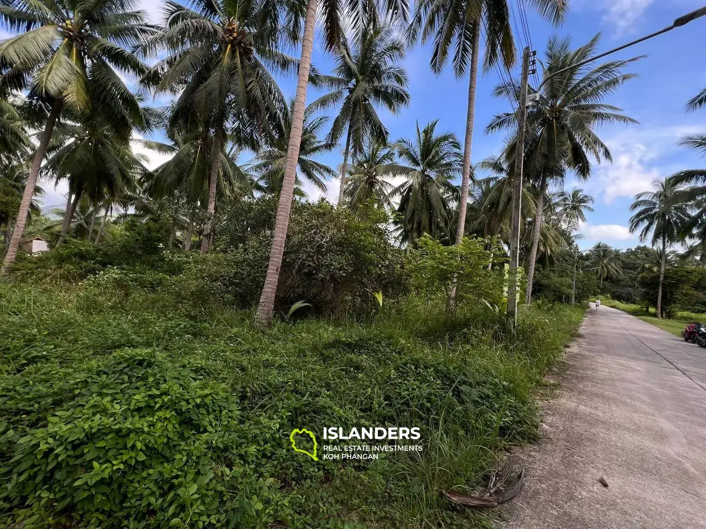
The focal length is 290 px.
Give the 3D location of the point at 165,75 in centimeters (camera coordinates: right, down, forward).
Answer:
(-601, -609, 922)

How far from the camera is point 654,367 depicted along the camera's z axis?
660cm

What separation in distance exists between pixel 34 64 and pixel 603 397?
52.1 feet

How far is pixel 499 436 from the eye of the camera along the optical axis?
312 centimetres

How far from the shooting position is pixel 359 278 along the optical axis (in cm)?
709

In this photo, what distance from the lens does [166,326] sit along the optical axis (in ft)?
14.5

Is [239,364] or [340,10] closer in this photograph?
[239,364]

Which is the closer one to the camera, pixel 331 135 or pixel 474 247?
pixel 474 247

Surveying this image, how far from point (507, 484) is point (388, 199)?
17.0 m

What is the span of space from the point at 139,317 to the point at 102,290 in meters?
2.70

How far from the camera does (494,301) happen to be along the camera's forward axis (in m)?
6.57

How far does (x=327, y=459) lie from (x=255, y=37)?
12.4 metres

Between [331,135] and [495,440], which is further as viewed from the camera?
[331,135]

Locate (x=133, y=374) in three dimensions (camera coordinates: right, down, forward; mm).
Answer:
(-1967, 985, 2568)

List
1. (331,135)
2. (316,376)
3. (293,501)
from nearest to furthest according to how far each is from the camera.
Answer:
(293,501), (316,376), (331,135)

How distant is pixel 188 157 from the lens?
13.9 metres

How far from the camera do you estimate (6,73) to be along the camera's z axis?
8.73m

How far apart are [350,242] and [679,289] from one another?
34.5 metres

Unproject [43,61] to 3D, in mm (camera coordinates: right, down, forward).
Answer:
(-9257, -6075, 8578)

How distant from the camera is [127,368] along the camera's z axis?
266 centimetres

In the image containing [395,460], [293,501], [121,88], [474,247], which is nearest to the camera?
[293,501]

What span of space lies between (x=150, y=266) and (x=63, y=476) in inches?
399

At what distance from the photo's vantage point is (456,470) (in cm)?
247
